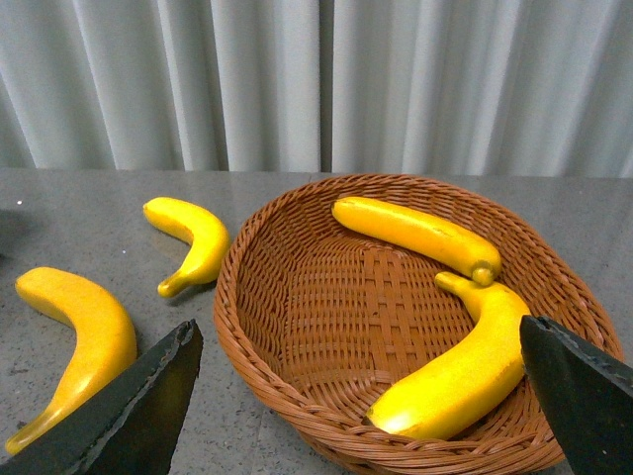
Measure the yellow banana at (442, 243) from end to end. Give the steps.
Actual span ~ 17.4 cm
Opposite edges: (338, 199), (501, 268)
Span in the image = sqrt((501 - 338)**2 + (268 - 199)**2) = 177 px
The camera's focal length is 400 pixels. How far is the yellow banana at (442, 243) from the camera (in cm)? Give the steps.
Distance = focal length * actual span / span in the image = 400 * 17.4 / 177 = 39.3 cm
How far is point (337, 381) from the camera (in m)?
0.267
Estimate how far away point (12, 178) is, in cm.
63.0
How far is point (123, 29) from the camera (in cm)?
55.4
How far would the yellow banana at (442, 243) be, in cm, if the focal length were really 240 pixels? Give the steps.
Distance = focal length * actual span / span in the image = 240 * 17.4 / 177 = 23.6 cm
